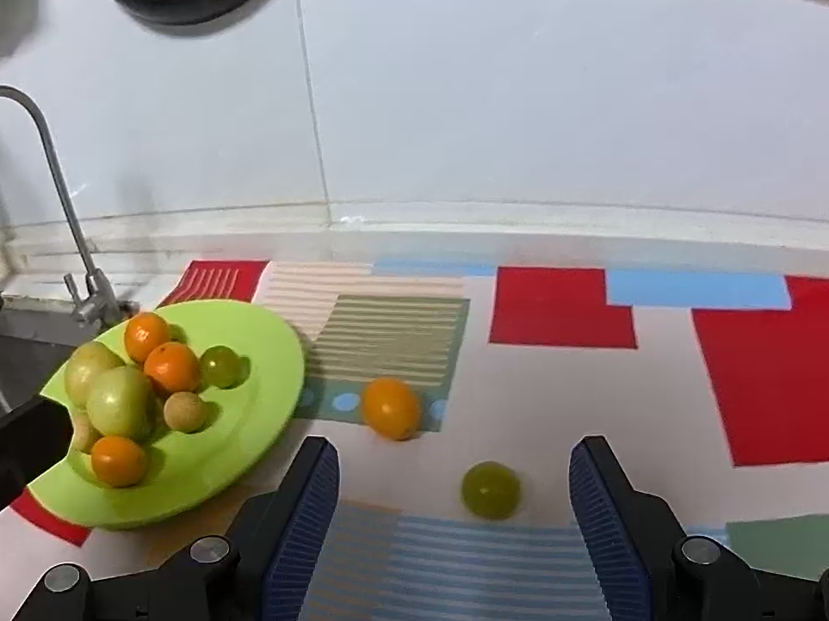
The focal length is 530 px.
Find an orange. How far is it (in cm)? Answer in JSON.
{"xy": [391, 405], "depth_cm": 29.0}
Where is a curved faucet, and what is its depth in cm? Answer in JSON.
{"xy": [99, 304], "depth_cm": 41.9}
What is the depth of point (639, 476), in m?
0.27
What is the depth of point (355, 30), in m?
0.36
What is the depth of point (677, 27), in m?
0.32
